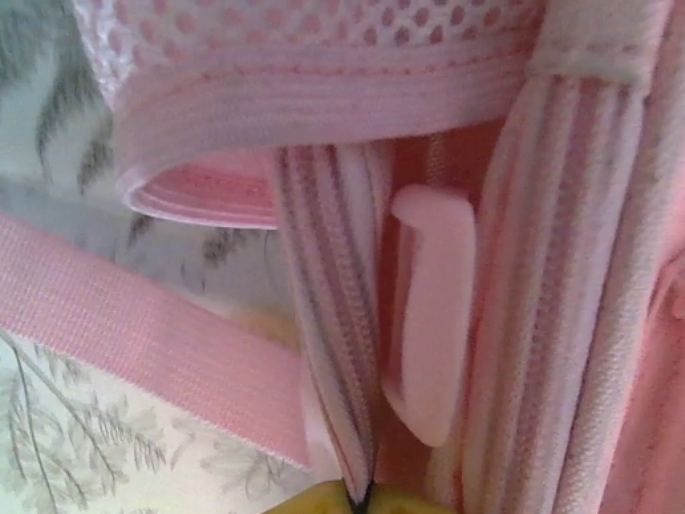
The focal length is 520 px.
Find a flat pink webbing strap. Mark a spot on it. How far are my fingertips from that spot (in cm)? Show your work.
Where the fingertips would meet: pixel (360, 508), depth ~ 9.4 cm
Flat pink webbing strap: pixel (96, 312), depth ~ 13.3 cm
Ahead = object depth - fingertip depth = 13.3 - 9.4 = 3.9 cm
Right of the fingertips ~ -6.8 cm
Down from the fingertips ~ -3.6 cm
Straight-line distance = sqrt(ahead**2 + right**2 + down**2) = sqrt(3.9**2 + (-6.8)**2 + (-3.6)**2) = 8.6 cm
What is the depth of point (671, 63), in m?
0.062
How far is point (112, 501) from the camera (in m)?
0.156
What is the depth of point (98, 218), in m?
0.142
